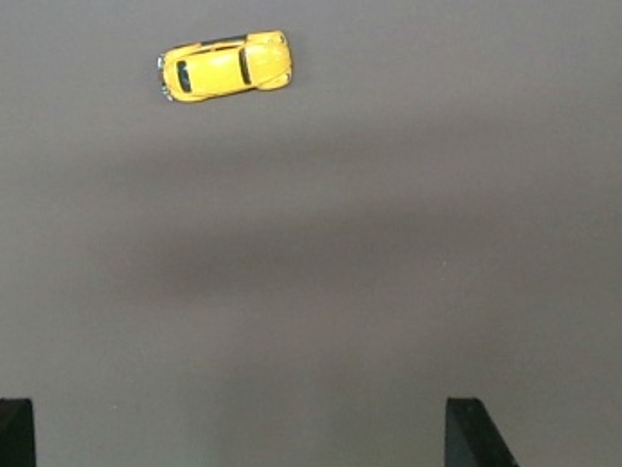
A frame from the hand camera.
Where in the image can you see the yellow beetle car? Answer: (225, 69)
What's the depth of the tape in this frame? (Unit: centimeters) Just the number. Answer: tape not visible
